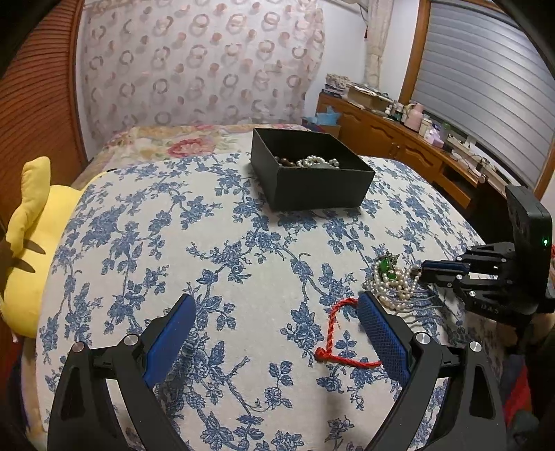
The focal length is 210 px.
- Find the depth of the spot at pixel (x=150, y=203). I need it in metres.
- 0.221 metres
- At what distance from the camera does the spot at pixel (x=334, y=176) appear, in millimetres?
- 223 millimetres
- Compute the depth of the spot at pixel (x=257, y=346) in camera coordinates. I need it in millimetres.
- 135 millimetres
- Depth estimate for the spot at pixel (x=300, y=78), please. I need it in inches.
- 66.6 inches
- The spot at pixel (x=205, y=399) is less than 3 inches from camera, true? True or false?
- false
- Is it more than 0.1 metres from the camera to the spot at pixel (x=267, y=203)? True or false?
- true
